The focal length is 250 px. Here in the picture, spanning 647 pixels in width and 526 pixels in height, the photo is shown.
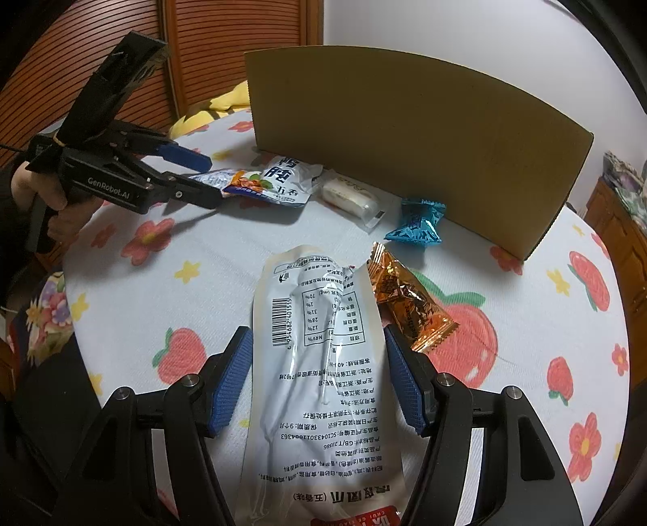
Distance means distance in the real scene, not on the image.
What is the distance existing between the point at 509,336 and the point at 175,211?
0.279 meters

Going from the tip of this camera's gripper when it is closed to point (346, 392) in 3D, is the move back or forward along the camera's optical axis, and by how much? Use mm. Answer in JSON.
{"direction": "back", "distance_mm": 37}

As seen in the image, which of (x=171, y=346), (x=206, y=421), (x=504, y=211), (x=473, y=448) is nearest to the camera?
(x=206, y=421)

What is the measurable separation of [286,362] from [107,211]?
0.282 metres

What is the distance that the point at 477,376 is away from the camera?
10.5 cm

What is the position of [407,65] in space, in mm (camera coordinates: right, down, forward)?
(59, -133, 114)

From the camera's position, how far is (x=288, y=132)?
22.5cm

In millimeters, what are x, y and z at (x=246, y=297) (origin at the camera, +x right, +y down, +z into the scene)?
(-41, 17, 141)

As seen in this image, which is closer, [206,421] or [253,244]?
[206,421]

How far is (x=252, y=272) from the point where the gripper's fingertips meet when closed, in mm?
58

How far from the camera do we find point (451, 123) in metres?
0.128

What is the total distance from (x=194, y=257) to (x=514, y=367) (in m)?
0.222

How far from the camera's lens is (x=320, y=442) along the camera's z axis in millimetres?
80

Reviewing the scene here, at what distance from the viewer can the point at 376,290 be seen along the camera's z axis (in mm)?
123

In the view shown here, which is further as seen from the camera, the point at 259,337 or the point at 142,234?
the point at 142,234

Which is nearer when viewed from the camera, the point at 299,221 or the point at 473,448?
the point at 473,448

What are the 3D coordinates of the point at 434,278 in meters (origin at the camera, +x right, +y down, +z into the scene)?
(0.075, 0.007, 0.148)

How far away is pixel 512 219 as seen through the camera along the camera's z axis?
5.58 inches

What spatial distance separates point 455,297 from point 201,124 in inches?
26.36

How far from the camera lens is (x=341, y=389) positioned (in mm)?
93

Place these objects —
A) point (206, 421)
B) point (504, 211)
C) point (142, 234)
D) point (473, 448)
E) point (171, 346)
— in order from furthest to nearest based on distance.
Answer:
point (142, 234) > point (504, 211) > point (171, 346) > point (473, 448) > point (206, 421)

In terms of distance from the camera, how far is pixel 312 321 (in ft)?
0.363

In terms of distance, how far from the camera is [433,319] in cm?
11.4

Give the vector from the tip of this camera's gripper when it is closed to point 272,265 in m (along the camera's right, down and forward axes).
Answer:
(-0.027, -0.038, 0.013)

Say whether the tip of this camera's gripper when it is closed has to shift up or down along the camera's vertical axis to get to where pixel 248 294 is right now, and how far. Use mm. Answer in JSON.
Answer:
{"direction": "up", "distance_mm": 21}

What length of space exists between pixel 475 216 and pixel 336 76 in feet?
0.504

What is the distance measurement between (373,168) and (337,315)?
0.467 ft
